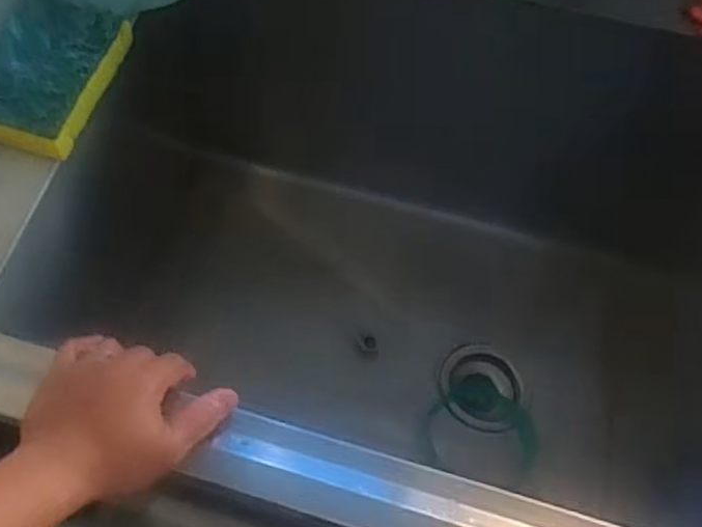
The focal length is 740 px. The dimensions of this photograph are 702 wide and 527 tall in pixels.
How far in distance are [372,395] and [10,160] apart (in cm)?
53.3

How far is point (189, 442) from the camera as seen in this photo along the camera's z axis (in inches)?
18.00

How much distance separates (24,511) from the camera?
14.90 inches

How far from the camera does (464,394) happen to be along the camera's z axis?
3.064 feet

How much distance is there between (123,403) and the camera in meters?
0.444

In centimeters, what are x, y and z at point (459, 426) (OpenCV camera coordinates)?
(12.4, 19.3, 89.9)

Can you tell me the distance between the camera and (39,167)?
1.829ft

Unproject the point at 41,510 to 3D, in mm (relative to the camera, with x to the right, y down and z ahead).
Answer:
(-171, 137, 390)

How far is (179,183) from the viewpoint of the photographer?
96.0 centimetres

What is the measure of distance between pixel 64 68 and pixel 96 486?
0.344 meters

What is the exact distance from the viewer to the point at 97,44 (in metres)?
0.598

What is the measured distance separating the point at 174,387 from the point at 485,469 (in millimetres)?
494

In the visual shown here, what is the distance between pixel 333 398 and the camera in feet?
3.025

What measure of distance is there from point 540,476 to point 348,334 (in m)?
0.273

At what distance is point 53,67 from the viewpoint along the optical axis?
0.581 metres

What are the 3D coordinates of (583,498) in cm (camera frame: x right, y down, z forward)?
(25.0, 25.9, 85.5)
